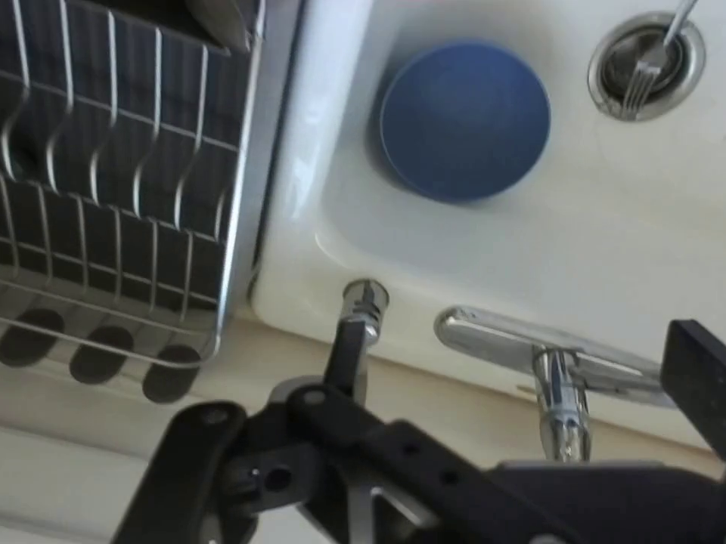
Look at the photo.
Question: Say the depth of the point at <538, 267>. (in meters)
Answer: In camera coordinates, the point at <538, 267> has a depth of 0.609 meters.

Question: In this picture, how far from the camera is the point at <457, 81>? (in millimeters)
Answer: The z-distance from the camera to the point at <457, 81> is 530 millimeters.

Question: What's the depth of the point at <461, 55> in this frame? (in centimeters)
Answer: The point at <461, 55> appears at a camera distance of 51.4 centimeters.

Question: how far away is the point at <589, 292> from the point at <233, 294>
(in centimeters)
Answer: A straight line from the point at <233, 294> to the point at <589, 292> would be 40.5 centimeters long.

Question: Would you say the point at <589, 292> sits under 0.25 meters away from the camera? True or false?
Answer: false

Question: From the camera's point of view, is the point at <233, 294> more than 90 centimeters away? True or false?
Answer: false

